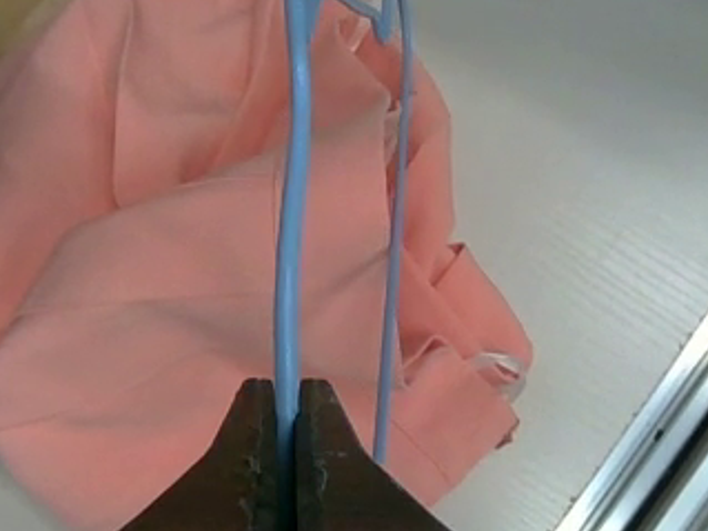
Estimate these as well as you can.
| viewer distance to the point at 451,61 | 0.440 m |
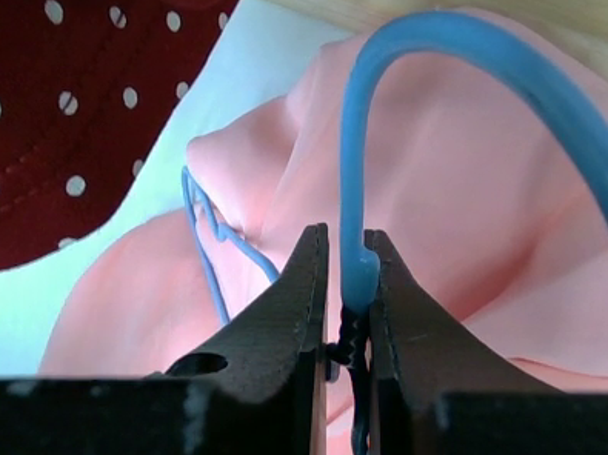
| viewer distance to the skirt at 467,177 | 0.232 m |
